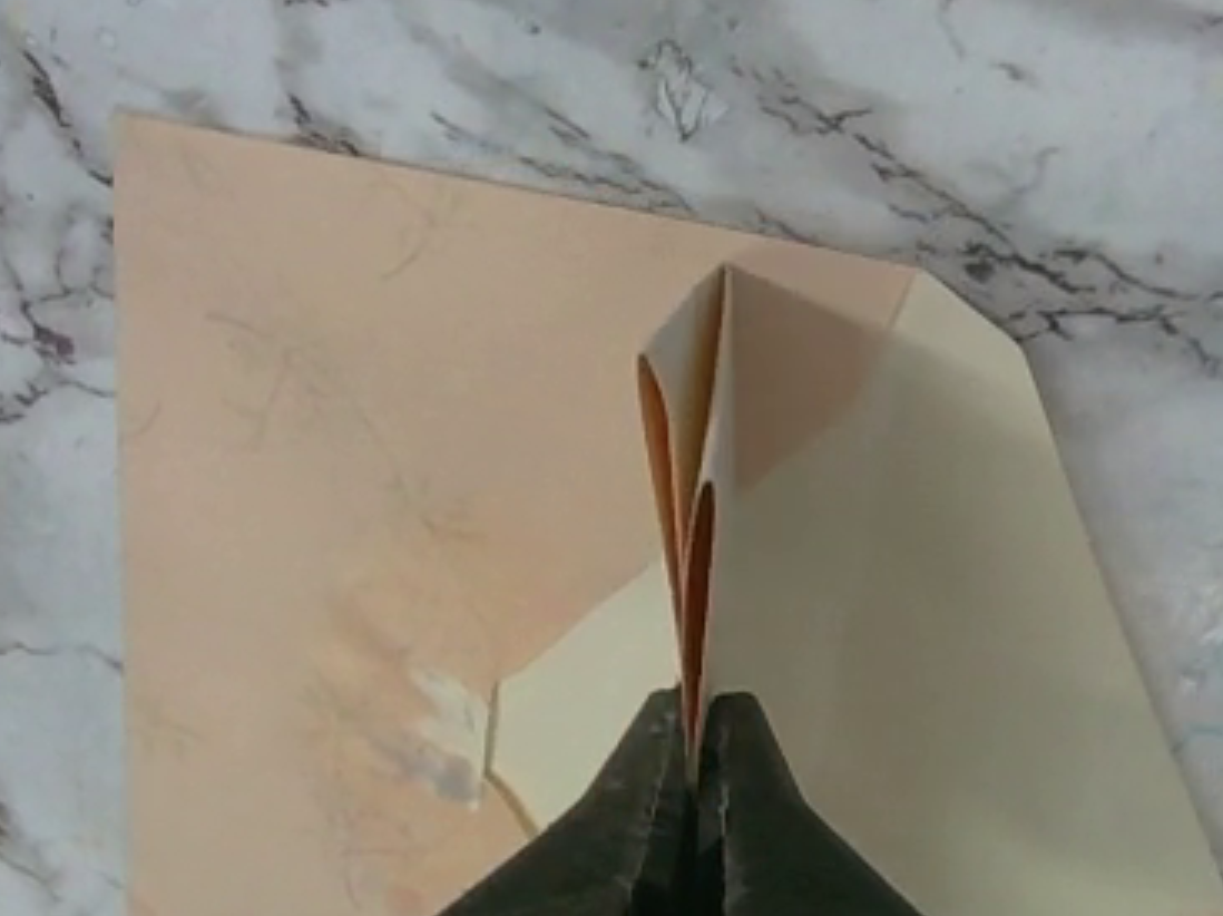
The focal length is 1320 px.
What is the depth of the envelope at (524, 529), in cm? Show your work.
Actual size ≈ 14.4 cm
Edges: (126, 531), (1081, 528)
Size in the image = √((1081 - 126)² + (531 - 528)²) = 955 px
Depth = focal length · actual size / size in the image = 1320 · 14.4 / 955 = 19.9 cm
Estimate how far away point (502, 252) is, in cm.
17.4
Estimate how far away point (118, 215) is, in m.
0.184
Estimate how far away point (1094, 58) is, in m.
0.152
